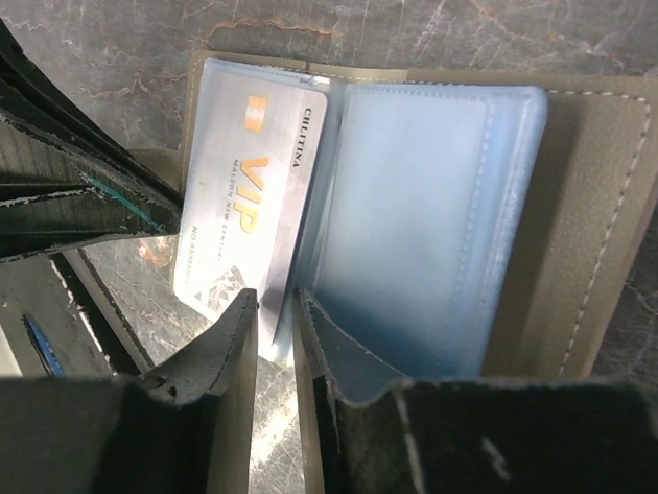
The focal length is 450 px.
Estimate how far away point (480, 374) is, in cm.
11.7
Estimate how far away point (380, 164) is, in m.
0.12
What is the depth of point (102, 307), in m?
0.27
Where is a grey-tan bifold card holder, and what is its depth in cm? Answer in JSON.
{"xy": [525, 258], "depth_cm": 10.6}
